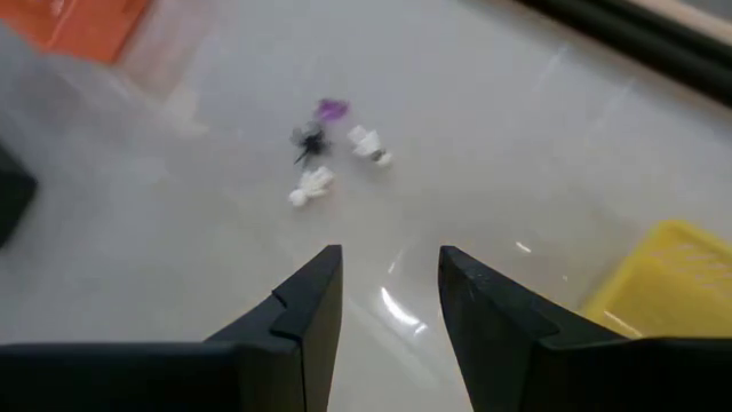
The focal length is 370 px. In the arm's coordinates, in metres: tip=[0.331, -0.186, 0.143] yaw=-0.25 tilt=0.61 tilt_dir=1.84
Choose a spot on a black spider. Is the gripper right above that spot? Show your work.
Black spider: at (309, 137)
Going straight down, the gripper lands at: (453, 268)
Error right in the image ≈ -0.100 m
Error up in the image ≈ 0.095 m
Image right, in the arm's axes = (cos(yaw), sin(yaw)) = (cos(-0.25), sin(-0.25)) = (0.969, -0.247)
Image up, in the arm's axes = (-sin(yaw), cos(yaw)) = (0.247, 0.969)
Move = error right × image right + error up × image up = -0.100 × (0.969, -0.247) + 0.095 × (0.247, 0.969) = (-0.073, 0.117) m
Target = tip + move = (0.331, -0.186) + (-0.073, 0.117) = (0.258, -0.069) m
Distance to move = √((-0.073)² + 0.117²) = 0.138 m
Lined up (within 0.02 m)? 0.138 ≥ 0.02, so no
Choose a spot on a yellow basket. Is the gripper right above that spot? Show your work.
Yellow basket: at (665, 298)
Going straight down, the gripper lands at: (453, 268)
Error right in the image ≈ 0.115 m
Error up in the image ≈ -0.016 m
Image right, in the arm's axes = (cos(yaw), sin(yaw)) = (cos(-0.25), sin(-0.25)) = (0.969, -0.247)
Image up, in the arm's axes = (-sin(yaw), cos(yaw)) = (0.247, 0.969)
Move = error right × image right + error up × image up = 0.115 × (0.969, -0.247) + (-0.016) × (0.247, 0.969) = (0.107, -0.044) m
Target = tip + move = (0.331, -0.186) + (0.107, -0.044) = (0.438, -0.230) m
Distance to move = √(0.107² + (-0.044)²) = 0.116 m
Lined up (within 0.02 m)? 0.116 ≥ 0.02, so no
